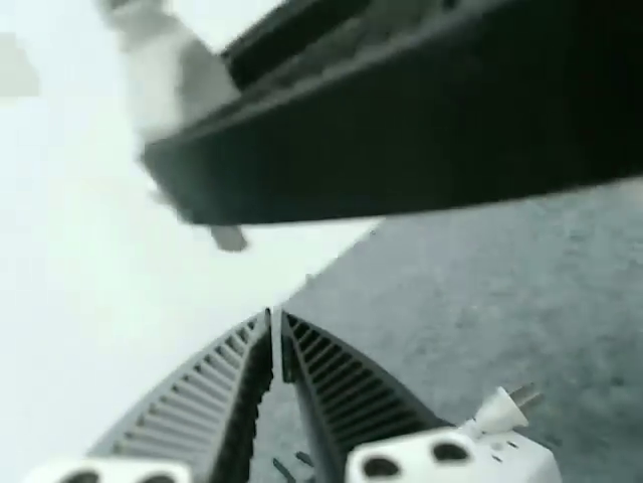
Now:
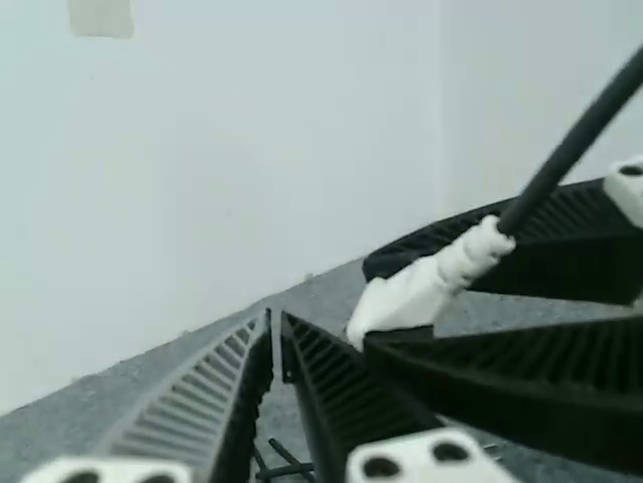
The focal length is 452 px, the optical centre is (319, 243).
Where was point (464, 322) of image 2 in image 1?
[469, 276]
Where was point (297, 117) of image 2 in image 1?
hidden
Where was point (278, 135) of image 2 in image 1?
hidden
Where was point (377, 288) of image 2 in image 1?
moved
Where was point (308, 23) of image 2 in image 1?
[224, 33]
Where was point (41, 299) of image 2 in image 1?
[27, 383]
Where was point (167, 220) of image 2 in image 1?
[136, 267]
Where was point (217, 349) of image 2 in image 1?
on the gripper
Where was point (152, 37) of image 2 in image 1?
[65, 89]
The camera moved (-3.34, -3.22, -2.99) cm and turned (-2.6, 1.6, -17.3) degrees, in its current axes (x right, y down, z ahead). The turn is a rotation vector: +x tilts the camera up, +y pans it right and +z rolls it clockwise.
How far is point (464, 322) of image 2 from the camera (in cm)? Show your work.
Match in image 1: (469, 276)
Lens distortion: small
Corrected for the turn = (469, 276) rotated by (2.6, -1.6, 17.3) degrees = (441, 296)
Parallax in y = 296 − 322 = -26 px
Pixels from centre = 296 − 243 = 53 px
Depth = (focal length × move down − pixels from centre × move ahead) / parallax = (452 × (-3.22) − 53 × (-2.99)) / (-26) = (-1455.44 − (-158.47)) / (-26) = -1296.97 / (-26) = 49.9 cm
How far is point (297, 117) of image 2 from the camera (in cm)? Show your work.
Match in image 1: hidden, so can't triangulate
Estimated depth ≈ 59.6 cm
